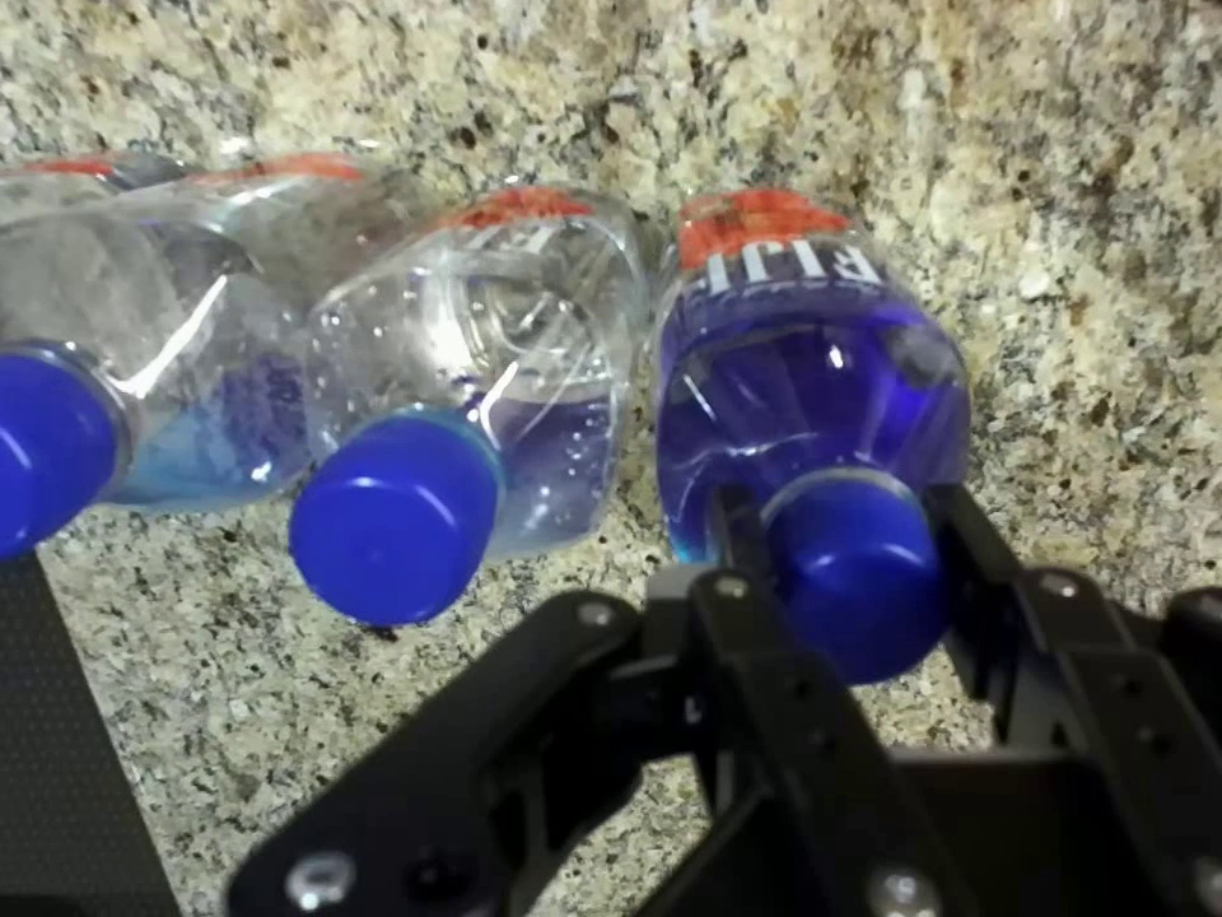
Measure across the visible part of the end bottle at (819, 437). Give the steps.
Real size ≈ 6.3 cm
Endpoints: (655, 419), (968, 454)
Apparent size = √((968 − 655)² + (454 − 419)²) = 315 px
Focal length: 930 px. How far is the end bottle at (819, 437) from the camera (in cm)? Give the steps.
Depth = focal length × real size ÷ apparent size = 930 × 6.3 ÷ 315 = 18.6 cm
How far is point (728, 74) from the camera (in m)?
0.284
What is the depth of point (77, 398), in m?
0.152
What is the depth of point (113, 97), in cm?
29.2
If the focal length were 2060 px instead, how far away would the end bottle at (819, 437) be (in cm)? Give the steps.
Depth = focal length × real size ÷ apparent size = 2060 × 6.3 ÷ 315 = 41.2 cm
